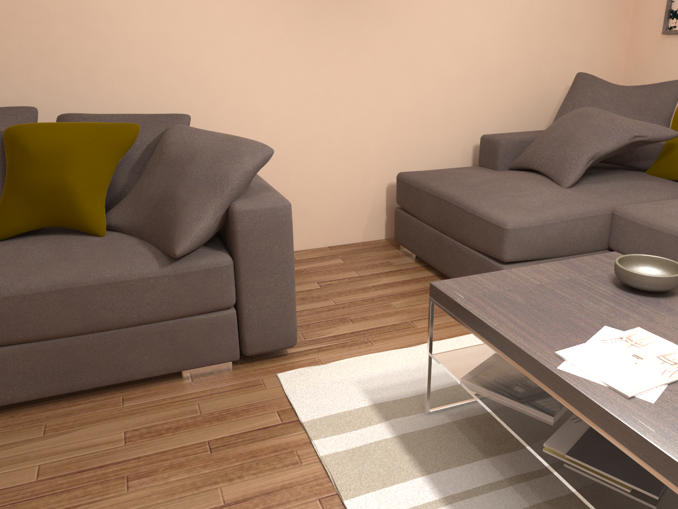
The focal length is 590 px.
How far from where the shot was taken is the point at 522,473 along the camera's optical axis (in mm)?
1974

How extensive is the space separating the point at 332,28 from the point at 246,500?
2.91 metres

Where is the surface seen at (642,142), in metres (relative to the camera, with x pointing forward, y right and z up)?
(3.35, 1.73, 0.64)

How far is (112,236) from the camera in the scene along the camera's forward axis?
2.61 m

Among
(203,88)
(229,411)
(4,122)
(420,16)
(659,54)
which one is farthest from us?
(659,54)

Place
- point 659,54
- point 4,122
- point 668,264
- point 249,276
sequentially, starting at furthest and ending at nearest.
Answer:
point 659,54 → point 4,122 → point 249,276 → point 668,264

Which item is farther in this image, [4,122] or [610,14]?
[610,14]

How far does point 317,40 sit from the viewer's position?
12.2 ft

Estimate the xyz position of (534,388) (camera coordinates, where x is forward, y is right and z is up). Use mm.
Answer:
(1956, 652, -444)

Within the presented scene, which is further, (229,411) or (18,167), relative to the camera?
(18,167)

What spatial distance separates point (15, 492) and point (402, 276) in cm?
235

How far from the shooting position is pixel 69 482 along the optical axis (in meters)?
1.97

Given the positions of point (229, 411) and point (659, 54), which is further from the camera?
point (659, 54)

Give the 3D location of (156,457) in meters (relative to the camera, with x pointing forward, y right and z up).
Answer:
(2.08, -0.65, -0.72)

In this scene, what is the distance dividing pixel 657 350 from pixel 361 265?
92.8 inches

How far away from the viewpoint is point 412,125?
4154 mm

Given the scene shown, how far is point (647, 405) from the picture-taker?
139 cm

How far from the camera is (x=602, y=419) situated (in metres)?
1.39

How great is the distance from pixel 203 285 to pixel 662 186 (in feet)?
8.72

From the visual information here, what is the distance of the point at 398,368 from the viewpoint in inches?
103

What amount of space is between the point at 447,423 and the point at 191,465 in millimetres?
947

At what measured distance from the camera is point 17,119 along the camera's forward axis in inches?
113

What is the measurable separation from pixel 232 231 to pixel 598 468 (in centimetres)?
158
